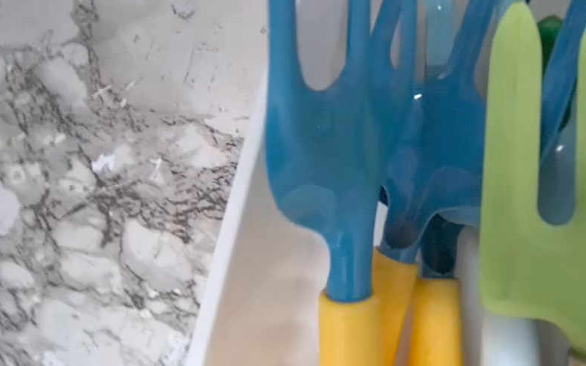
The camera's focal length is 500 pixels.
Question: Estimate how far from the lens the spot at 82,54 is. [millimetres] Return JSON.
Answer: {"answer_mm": 270}

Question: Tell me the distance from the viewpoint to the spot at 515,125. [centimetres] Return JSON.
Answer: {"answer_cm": 14.1}

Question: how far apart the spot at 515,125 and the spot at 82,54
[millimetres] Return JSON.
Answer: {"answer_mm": 218}

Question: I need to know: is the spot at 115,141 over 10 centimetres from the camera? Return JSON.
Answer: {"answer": true}

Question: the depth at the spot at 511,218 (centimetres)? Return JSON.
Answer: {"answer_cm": 14.1}

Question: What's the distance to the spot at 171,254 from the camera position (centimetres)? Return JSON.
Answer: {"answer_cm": 23.5}

